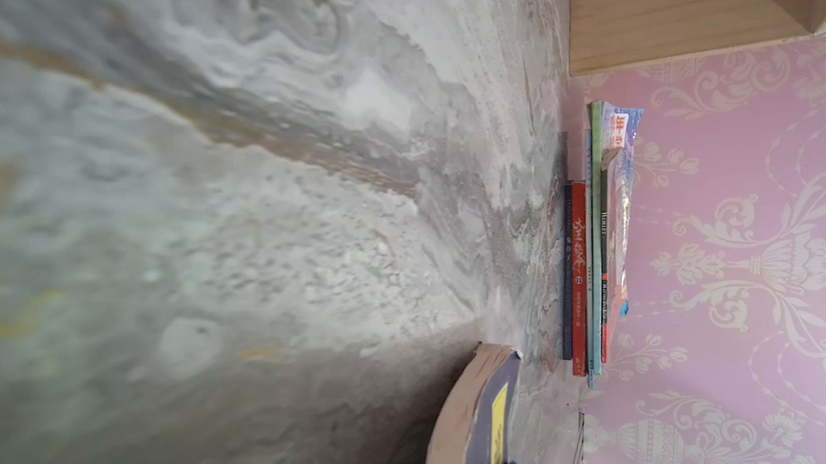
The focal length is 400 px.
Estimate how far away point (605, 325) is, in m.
0.425
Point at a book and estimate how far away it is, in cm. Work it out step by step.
Position in the image: (578, 198)
Edges: (578, 182), (579, 376)
Apparent size = √((579 − 578)² + (376 − 182)²) = 194 px
Actual size ≈ 20.1 cm
Depth = focal length × actual size ÷ apparent size = 400 × 20.1 ÷ 194 = 41.4 cm
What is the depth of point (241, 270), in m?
0.079
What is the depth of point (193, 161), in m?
0.070
